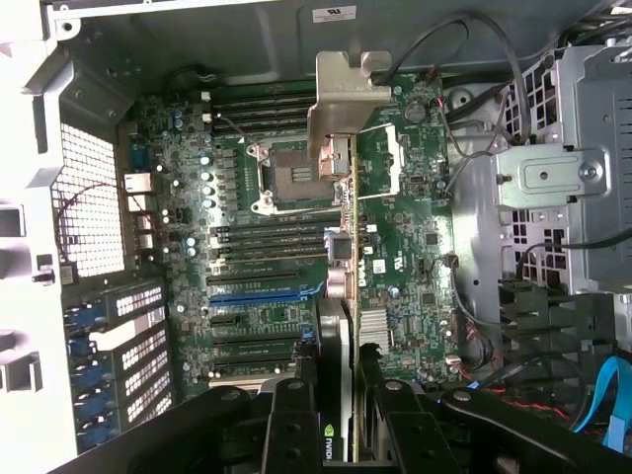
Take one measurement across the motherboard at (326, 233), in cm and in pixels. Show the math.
Physical span ≈ 28.3 cm
Opposite edges: (160, 246), (450, 225)
Span in the image = √((450 − 160)² + (246 − 225)²) = 291 px
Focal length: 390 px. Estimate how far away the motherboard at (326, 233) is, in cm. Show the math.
Distance = focal length × physical span / span in the image = 390 × 28.3 / 291 = 37.9 cm
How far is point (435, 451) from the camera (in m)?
0.08
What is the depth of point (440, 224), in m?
0.38
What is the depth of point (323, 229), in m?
0.38
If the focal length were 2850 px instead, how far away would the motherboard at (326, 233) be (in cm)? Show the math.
Distance = focal length × physical span / span in the image = 2850 × 28.3 / 291 = 277.2 cm
